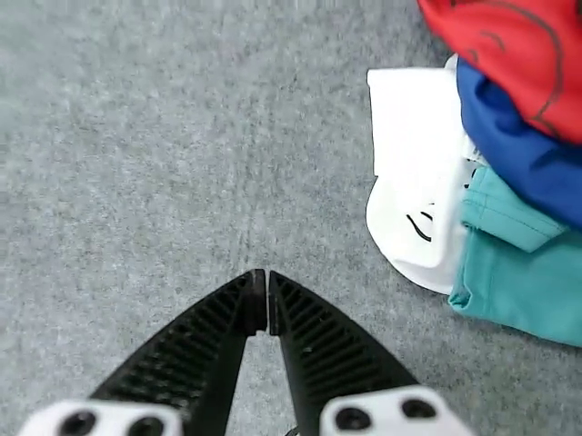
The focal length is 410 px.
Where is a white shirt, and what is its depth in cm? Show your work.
Position in the image: (414, 172)
Edge pixels: (424, 287), (427, 68)
Span in the image = sqrt((427 - 424)**2 + (287 - 68)**2) = 219 px
Actual span ~ 13.5 cm
Distance from the camera = focal length * actual span / span in the image = 410 * 13.5 / 219 = 25.3 cm
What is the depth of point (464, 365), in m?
0.24
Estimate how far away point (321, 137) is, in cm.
27.6
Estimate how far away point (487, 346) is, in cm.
24.1
